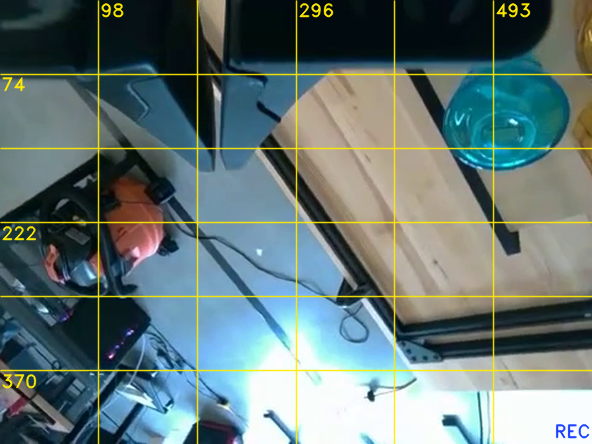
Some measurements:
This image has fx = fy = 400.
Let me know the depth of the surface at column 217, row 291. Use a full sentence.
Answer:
The camera sees the surface at column 217, row 291 at a depth of 2.37 m.
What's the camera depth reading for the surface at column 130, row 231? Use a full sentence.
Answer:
From where the picture was taken, the surface at column 130, row 231 is about 1.81 m away.
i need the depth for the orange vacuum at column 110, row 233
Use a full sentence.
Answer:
The estimated depth of the orange vacuum at column 110, row 233 from the camera is 1.69 m.
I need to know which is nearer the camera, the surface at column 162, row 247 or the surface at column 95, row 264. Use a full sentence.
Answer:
The surface at column 162, row 247 and the surface at column 95, row 264 differ in depth, and the closer of them is the surface at column 95, row 264.
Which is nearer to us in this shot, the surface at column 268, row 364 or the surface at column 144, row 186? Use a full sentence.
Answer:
Of the surface at column 268, row 364 and the surface at column 144, row 186, nearest the camera position is the surface at column 144, row 186.
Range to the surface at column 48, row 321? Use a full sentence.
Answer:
The surface at column 48, row 321 lies at roughly 2.63 m from the camera.
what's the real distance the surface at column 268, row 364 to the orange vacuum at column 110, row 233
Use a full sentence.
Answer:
The straight-line distance between the surface at column 268, row 364 and the orange vacuum at column 110, row 233 is 1.46 m.
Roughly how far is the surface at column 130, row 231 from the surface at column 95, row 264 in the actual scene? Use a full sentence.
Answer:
The surface at column 130, row 231 and the surface at column 95, row 264 sit about 0.21 m from each other.
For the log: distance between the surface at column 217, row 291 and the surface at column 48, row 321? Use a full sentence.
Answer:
The surface at column 48, row 321 lies at a distance from the surface at column 217, row 291 of about 1.31 m.
